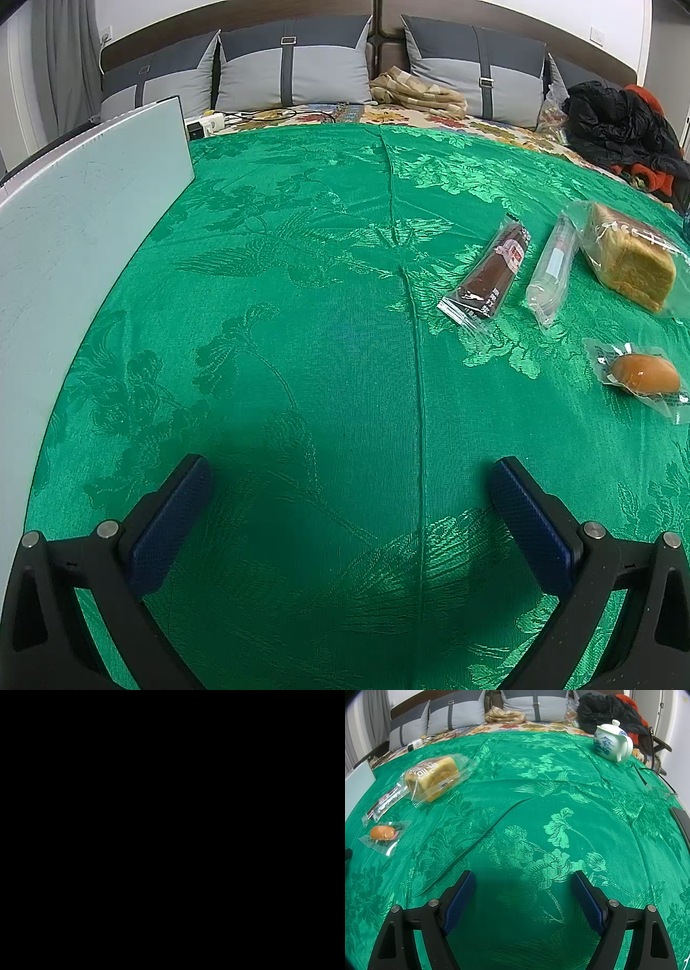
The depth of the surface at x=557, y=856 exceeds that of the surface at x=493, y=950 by 4.8 cm.
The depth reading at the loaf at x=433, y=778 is 16.7 cm.
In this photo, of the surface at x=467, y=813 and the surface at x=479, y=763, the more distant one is the surface at x=479, y=763.
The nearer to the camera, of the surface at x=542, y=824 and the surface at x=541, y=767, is the surface at x=542, y=824.
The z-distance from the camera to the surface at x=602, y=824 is 14.9 cm.
